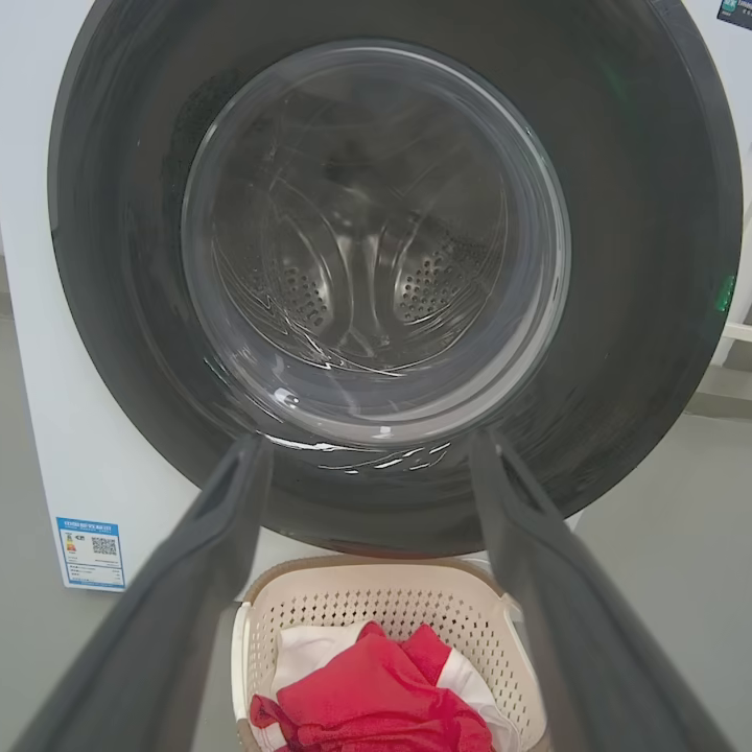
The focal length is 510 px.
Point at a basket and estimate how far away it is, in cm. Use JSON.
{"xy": [330, 591], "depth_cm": 55.4}
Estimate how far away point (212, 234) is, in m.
0.427
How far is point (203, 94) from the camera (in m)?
0.349
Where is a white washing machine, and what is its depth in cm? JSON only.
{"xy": [372, 210], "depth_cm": 43.0}
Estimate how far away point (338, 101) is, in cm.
36.9
